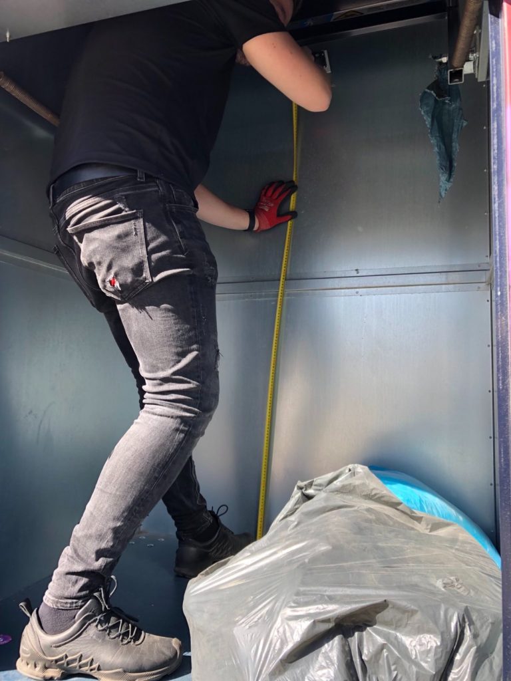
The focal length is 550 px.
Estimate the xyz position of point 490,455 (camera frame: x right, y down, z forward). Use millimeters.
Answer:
(682, 334, 1609)

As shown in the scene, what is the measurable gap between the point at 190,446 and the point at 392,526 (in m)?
0.42

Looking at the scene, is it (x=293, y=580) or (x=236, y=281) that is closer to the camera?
(x=293, y=580)

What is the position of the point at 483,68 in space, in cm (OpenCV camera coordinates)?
(45, -53, 109)

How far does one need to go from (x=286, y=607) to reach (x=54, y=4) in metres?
0.96

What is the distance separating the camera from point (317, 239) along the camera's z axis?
6.16 ft

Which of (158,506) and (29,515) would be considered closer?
(29,515)

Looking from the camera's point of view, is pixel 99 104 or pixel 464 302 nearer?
pixel 99 104

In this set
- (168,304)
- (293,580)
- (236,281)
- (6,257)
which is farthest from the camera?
(236,281)

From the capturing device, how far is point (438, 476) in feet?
5.43

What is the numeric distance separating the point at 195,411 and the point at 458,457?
0.97 meters

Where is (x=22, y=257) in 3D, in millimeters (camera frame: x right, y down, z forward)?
(-613, -220, 1456)

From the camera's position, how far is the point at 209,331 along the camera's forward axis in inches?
41.9

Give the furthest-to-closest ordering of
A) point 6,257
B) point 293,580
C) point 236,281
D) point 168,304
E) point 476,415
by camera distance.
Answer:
point 236,281, point 476,415, point 6,257, point 168,304, point 293,580

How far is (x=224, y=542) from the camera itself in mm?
1519

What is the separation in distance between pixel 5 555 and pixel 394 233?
143 centimetres

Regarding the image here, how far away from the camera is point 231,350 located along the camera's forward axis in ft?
6.32

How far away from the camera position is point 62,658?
3.19 feet

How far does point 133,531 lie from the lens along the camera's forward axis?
3.31 feet

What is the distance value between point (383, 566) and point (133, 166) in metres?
0.81

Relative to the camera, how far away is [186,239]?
104cm

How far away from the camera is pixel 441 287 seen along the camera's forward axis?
1698 millimetres

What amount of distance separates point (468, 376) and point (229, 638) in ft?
3.71
